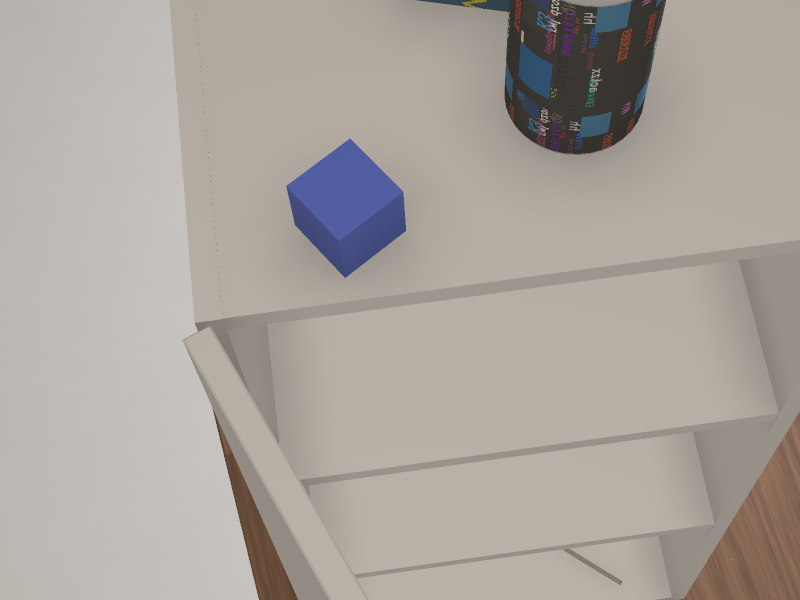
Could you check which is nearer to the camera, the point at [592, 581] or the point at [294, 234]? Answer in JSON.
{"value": "point at [294, 234]"}

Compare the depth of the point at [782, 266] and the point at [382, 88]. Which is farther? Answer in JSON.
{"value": "point at [782, 266]"}

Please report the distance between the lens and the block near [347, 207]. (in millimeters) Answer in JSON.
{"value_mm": 616}

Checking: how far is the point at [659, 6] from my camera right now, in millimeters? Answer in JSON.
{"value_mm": 581}

